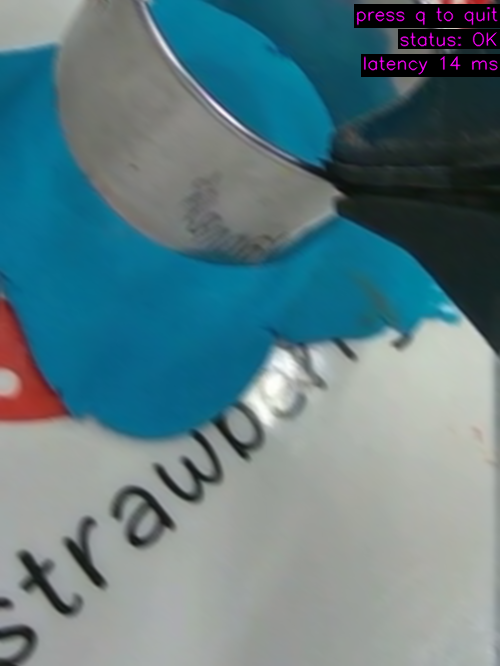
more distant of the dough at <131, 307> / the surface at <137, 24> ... The dough at <131, 307>
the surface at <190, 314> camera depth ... 19 centimeters
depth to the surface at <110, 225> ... 19 centimeters
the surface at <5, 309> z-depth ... 18 centimeters
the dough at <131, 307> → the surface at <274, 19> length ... 7 centimeters
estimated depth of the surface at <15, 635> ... 17 centimeters
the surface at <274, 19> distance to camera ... 19 centimeters
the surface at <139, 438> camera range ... 18 centimeters
